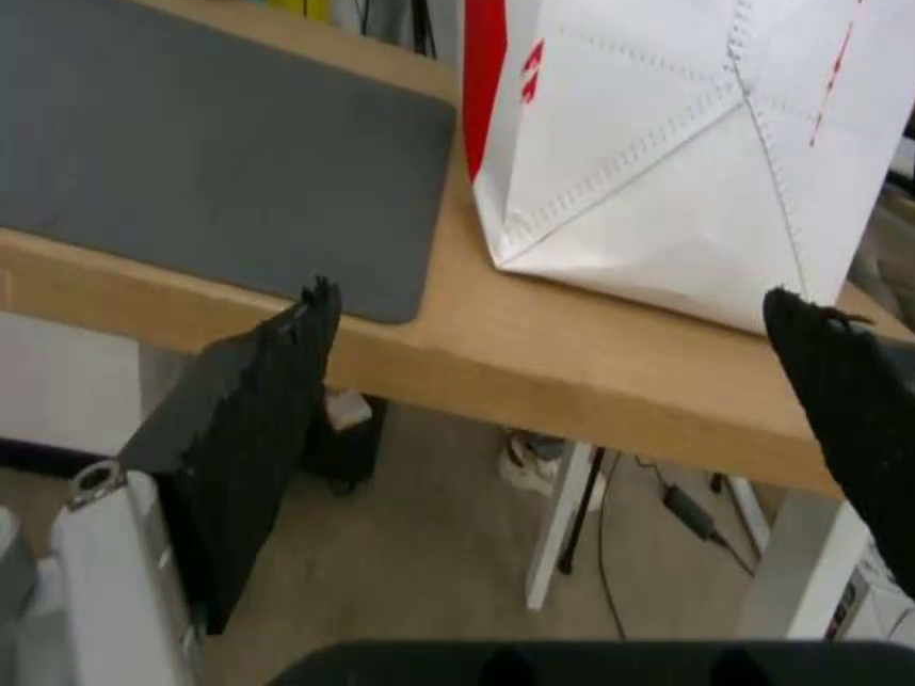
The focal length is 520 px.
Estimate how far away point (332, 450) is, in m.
1.164
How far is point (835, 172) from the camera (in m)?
0.259
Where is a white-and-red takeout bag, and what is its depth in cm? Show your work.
Location: (684, 110)
Edges: (463, 125), (904, 125)
Span in pixels = 904 - 463 = 441 px
True span ~ 22.6 cm
Distance from the camera = focal length * true span / span in pixels = 520 * 22.6 / 441 = 26.6 cm
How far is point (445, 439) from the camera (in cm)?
136.4
